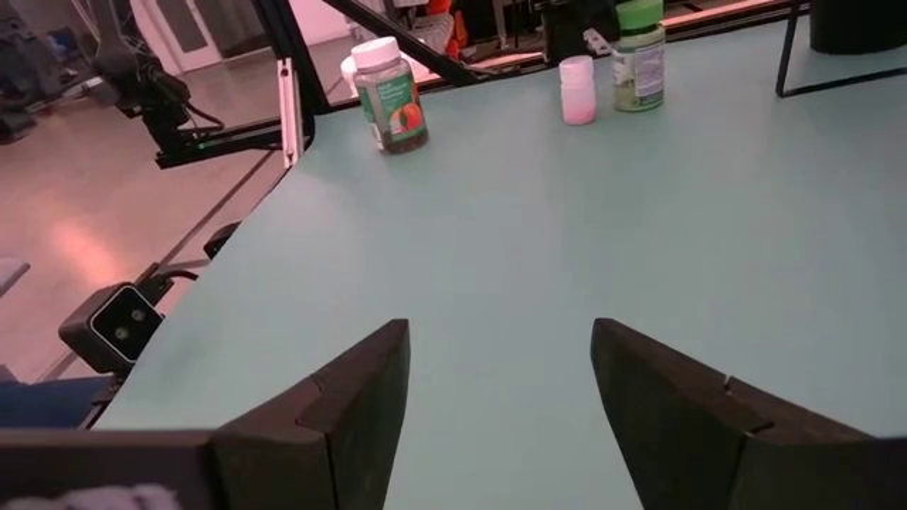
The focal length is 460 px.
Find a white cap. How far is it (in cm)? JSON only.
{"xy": [376, 51], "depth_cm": 47.4}
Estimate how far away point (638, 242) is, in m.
0.302
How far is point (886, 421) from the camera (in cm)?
17.9
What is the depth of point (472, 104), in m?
0.595
